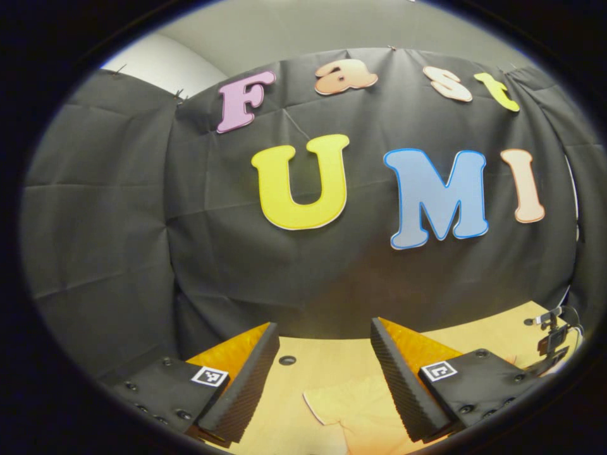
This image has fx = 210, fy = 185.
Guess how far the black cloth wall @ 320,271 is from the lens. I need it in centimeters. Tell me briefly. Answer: Its depth is about 58.9 cm.
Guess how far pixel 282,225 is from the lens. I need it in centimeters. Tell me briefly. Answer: Its depth is about 60.9 cm.
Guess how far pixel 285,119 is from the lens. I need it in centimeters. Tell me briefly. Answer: Its depth is about 59.8 cm.
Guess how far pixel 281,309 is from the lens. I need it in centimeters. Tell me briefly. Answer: Its depth is about 63.2 cm.
